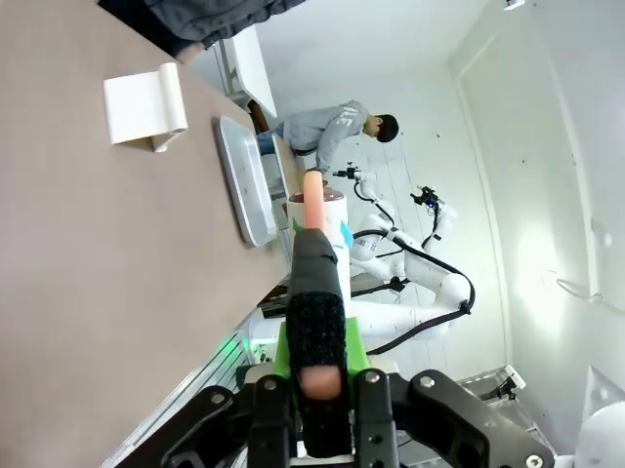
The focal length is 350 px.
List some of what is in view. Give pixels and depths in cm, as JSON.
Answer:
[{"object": "lint roller", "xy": [314, 274], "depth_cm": 12.3}]

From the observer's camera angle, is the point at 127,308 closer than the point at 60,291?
No

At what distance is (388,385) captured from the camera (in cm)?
10.1

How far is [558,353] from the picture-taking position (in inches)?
102.85

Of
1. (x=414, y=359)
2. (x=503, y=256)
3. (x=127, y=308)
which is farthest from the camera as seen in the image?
(x=414, y=359)

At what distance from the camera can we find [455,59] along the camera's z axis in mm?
3469

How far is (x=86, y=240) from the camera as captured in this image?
1.116 feet

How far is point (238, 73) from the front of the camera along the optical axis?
1.237 meters

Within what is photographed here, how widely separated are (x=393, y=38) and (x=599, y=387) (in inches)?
142.71

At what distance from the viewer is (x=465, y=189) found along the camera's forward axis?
390.2cm

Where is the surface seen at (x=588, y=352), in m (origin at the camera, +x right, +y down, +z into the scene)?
(2.082, 0.776, 2.094)

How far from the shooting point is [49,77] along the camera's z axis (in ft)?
0.945

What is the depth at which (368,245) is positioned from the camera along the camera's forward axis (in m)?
1.283

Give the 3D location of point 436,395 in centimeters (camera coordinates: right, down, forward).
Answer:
(3.5, 4.3, 9.6)

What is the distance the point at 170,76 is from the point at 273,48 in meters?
3.186

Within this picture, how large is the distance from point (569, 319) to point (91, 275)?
3118 mm

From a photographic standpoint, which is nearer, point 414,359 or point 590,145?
point 590,145

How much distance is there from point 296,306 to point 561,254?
3019 mm
